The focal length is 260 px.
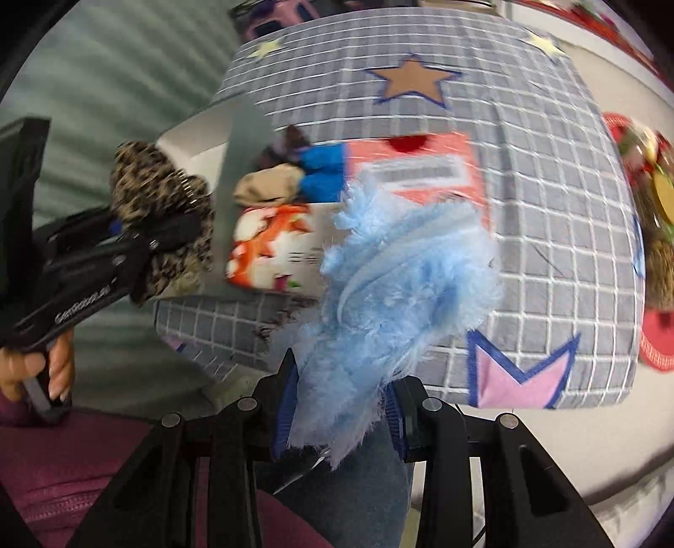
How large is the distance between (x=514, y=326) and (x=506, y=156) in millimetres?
207

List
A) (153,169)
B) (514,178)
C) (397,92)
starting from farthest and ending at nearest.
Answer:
(397,92)
(514,178)
(153,169)

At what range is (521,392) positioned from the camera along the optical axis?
8.38 inches

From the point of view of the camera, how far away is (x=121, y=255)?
0.097 meters

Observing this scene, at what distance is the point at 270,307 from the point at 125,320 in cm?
63.2

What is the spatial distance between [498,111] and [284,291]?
0.373 metres

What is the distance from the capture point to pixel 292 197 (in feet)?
0.866

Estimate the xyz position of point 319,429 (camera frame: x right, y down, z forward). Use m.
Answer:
(-0.010, 0.066, 0.107)

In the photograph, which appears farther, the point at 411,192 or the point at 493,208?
the point at 493,208

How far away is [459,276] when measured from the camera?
8.7 centimetres

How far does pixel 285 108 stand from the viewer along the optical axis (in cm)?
35.0

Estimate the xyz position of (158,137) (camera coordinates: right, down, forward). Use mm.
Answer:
(-320, -266, 318)

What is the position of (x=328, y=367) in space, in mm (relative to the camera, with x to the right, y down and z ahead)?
(-4, 33, 102)

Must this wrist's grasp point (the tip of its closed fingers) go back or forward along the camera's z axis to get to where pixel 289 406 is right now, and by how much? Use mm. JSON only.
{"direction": "back", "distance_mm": 36}

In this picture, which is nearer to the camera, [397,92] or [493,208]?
[493,208]

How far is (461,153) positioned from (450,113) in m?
0.232

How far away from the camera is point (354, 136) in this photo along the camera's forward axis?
30.8cm

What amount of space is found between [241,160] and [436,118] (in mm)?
262

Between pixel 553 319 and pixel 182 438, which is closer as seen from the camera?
pixel 182 438

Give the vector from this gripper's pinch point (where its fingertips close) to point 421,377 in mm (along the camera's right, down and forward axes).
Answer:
(84, 57, 121)

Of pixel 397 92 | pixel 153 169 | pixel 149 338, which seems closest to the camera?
pixel 153 169

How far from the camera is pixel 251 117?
0.286 metres

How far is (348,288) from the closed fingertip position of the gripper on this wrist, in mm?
47

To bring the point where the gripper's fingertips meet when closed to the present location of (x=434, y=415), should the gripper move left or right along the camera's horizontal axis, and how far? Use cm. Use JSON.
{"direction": "right", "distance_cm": 2.8}

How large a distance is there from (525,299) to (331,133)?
325 millimetres

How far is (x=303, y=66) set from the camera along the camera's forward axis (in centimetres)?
35.4

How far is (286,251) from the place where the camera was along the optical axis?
244mm
